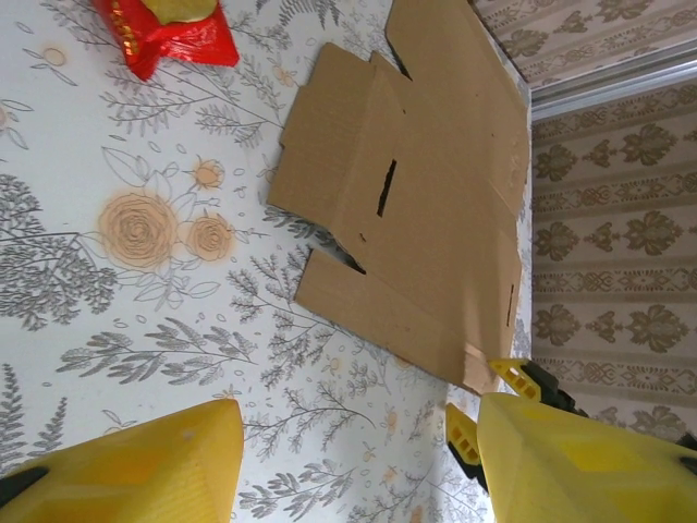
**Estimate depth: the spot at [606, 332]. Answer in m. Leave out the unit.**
0.639

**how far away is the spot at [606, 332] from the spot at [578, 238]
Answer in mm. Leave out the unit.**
157

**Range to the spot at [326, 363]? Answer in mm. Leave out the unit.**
322

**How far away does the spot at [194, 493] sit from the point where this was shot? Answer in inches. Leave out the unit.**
2.7

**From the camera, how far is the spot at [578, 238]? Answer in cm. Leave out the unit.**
69.3

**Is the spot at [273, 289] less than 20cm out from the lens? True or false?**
False

